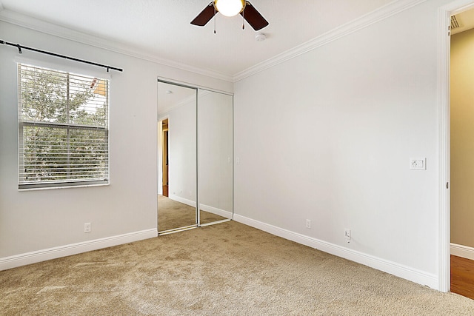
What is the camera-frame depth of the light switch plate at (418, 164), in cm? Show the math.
Opposite edges: (409, 164), (426, 164)
Real size across the line of sight ≈ 15.5 cm
Size in pixels = 426 − 409 = 17 px
Focal length ≈ 240 px
Depth = focal length × real size ÷ size in pixels = 240 × 15.5 ÷ 17 = 218.8 cm
